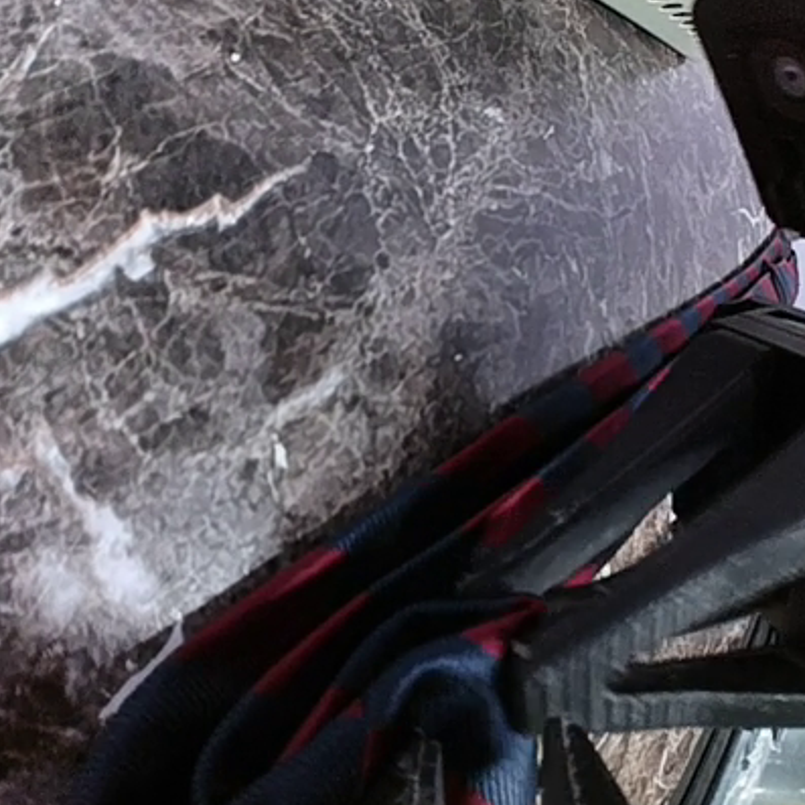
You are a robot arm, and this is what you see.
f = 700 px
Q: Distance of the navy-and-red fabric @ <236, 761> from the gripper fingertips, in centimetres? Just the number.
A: 3.7
